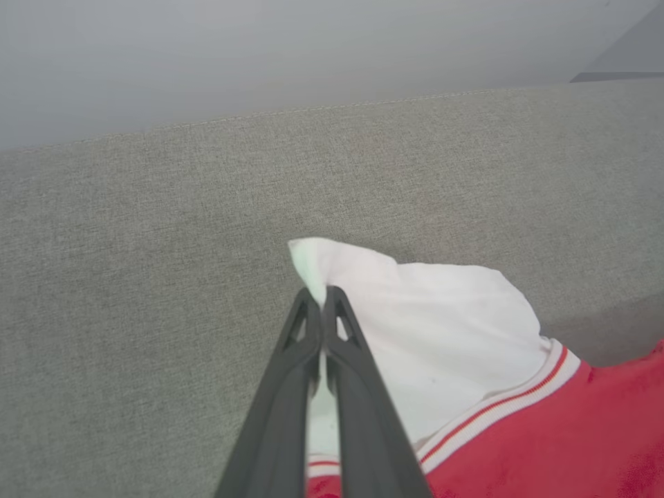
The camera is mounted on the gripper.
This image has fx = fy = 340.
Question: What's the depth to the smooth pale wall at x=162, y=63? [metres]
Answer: Roughly 0.34 metres

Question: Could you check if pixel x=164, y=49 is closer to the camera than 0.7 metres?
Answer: Yes

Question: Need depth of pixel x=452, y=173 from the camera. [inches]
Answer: Roughly 11 inches

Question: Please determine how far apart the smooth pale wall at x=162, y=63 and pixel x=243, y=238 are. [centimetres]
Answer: Roughly 25 centimetres

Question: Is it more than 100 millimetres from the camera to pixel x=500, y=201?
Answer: Yes

